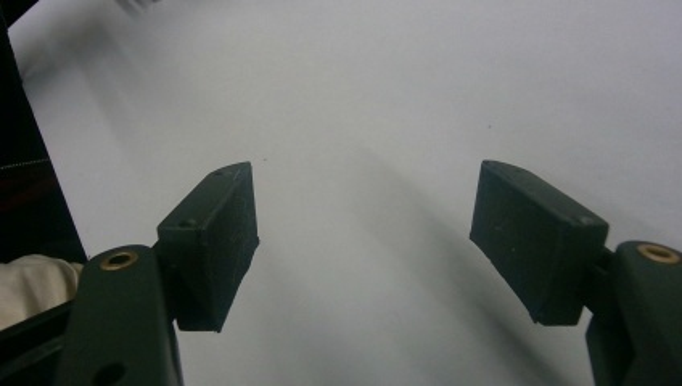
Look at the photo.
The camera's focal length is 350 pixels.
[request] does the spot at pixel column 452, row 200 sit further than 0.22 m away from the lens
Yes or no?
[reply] no
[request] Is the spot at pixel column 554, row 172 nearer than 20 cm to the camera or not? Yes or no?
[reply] yes
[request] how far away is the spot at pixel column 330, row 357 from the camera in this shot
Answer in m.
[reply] 0.130 m
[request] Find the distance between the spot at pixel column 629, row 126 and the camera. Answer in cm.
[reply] 12.9 cm
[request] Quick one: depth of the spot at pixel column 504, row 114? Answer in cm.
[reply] 14.9 cm
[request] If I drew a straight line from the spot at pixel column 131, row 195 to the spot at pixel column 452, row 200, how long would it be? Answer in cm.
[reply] 18.8 cm
